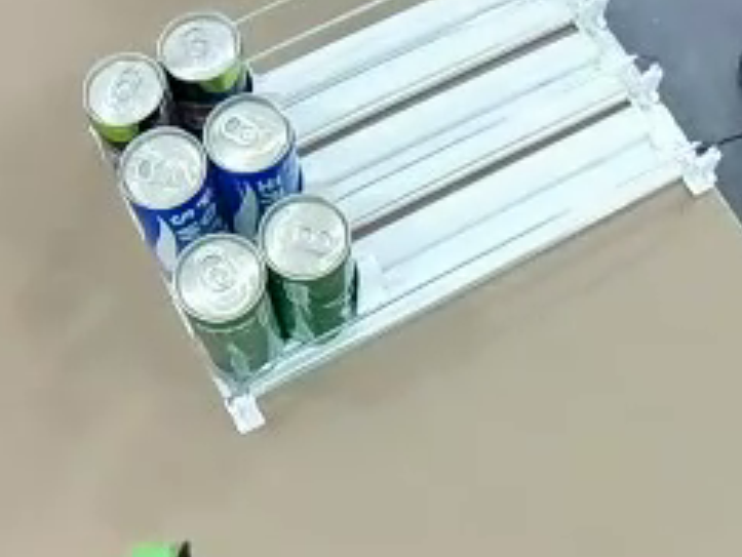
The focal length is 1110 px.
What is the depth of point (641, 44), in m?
1.903
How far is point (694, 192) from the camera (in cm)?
79.0
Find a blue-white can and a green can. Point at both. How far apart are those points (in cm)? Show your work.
Blue-white can: at (247, 133), depth: about 62.6 cm
Green can: at (303, 238), depth: about 60.8 cm
Gap across the image: about 7.1 cm
Depth gap = 62.6 - 60.8 = 1.8 cm
Straight-line distance = sqrt(gap across the image^2 + depth gap^2) = sqrt(7.1^2 + 1.8^2) = 7.3 cm
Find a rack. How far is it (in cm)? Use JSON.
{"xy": [472, 124], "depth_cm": 79.3}
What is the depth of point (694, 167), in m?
0.794
